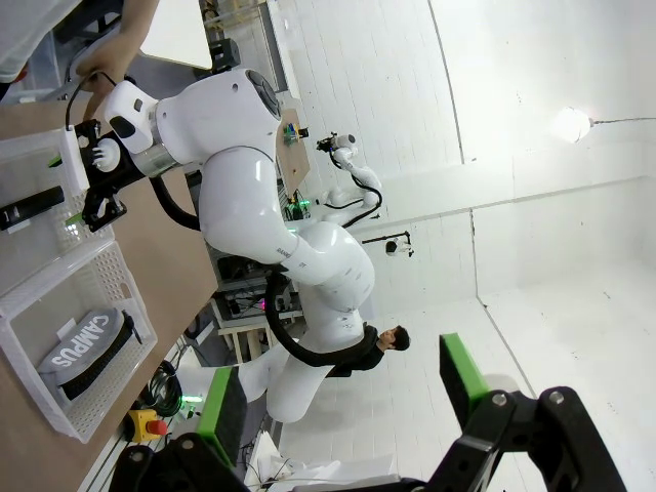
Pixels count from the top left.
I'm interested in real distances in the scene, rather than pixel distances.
What distance separates pixel (548, 221) from pixel (578, 378)? -> roughly 2.04 m
Which one is farther, camera-wise: pixel (554, 113) or pixel (529, 241)? -> pixel (529, 241)
Distance of pixel (548, 221) from the lens? -> roughly 4.01 m
Report the point-to-point distance between pixel (432, 390) and pixel (549, 319). -> roughly 1.62 m
